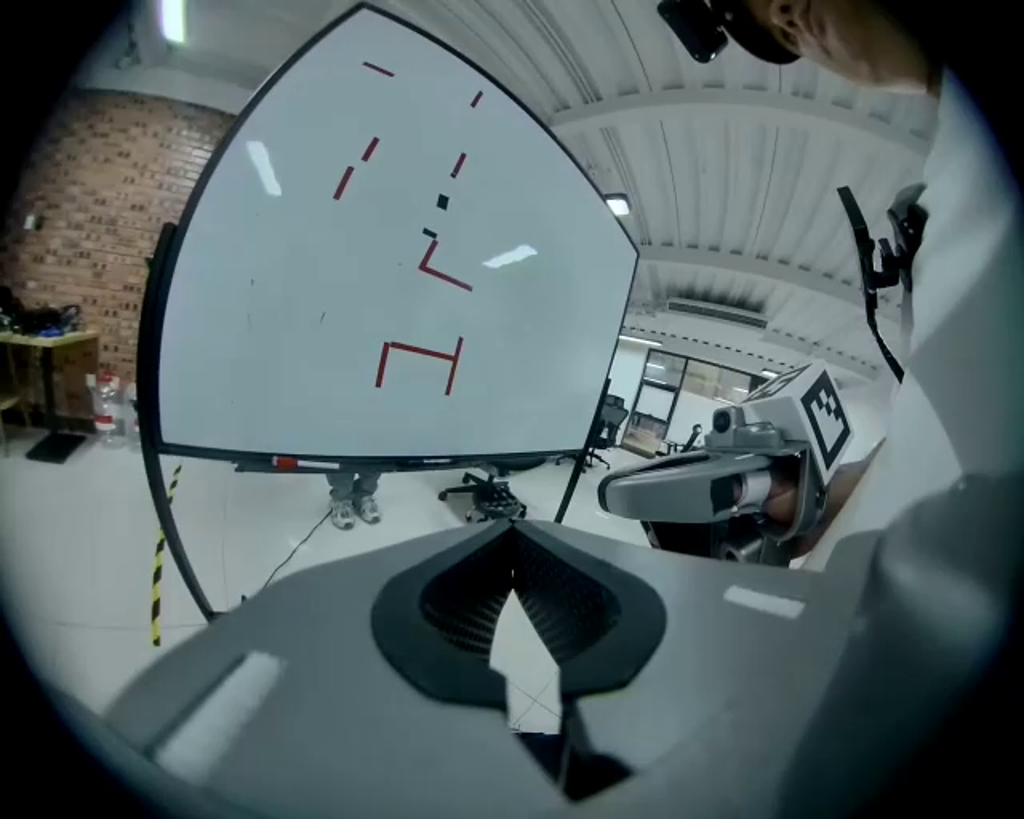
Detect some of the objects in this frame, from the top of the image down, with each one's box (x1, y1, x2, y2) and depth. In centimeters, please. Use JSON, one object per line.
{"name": "black office chair", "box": [555, 395, 629, 470], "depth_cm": 352.2}
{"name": "black office chair", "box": [438, 467, 528, 521], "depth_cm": 162.3}

